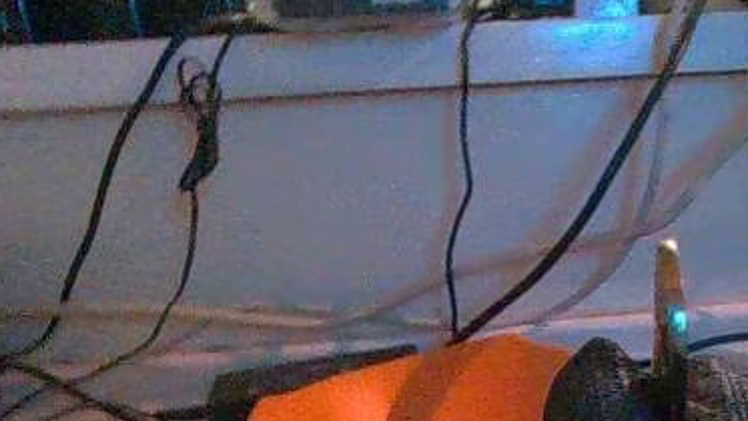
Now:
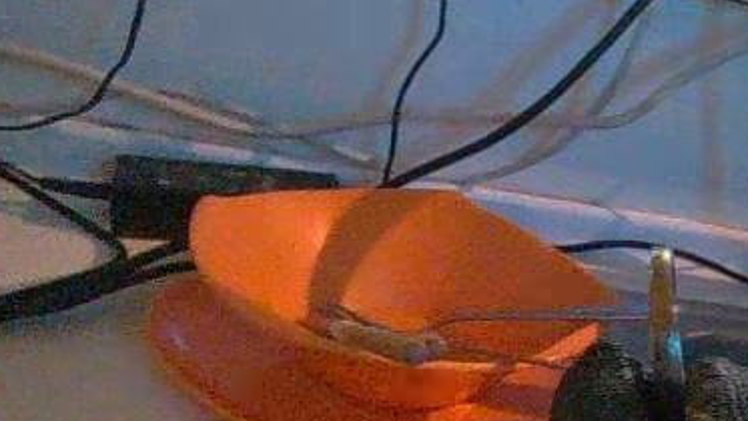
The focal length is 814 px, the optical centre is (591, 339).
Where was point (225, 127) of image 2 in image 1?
[302, 326]
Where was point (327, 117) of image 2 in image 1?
[391, 293]
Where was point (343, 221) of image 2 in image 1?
[403, 390]
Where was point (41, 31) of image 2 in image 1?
[137, 284]
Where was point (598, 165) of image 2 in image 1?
hidden
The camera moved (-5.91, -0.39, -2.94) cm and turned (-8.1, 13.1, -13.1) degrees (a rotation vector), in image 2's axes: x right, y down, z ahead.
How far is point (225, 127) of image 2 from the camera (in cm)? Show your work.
In image 1: (302, 326)
Lens distortion: small
Corrected for the turn = (302, 326) rotated by (8.1, -13.1, 13.1) degrees = (89, 104)
Disparity in x = 89 - 225 = -136 px
Pixels from centre = 89 - 591 = -502 px
Depth = (focal length × move right - pixels from centre × move ahead) / disparity = (814 × (-5.91) - (-502) × (-2.94)) / (-136) = (-4810.74 - 1475.88) / (-136) = -6286.62 / (-136) = 46.2 cm
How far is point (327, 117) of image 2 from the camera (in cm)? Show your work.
In image 1: (391, 293)
Lens distortion: small
Corrected for the turn = (391, 293) rotated by (8.1, -13.1, 13.1) degrees = (204, 95)
Disparity in x = 204 - 327 = -123 px
Pixels from centre = 204 - 591 = -387 px
Depth = (focal length × move right - pixels from centre × move ahead) / disparity = (814 × (-5.91) - (-387) × (-2.94)) / (-123) = (-4810.74 - 1137.78) / (-123) = -5948.52 / (-123) = 48.4 cm
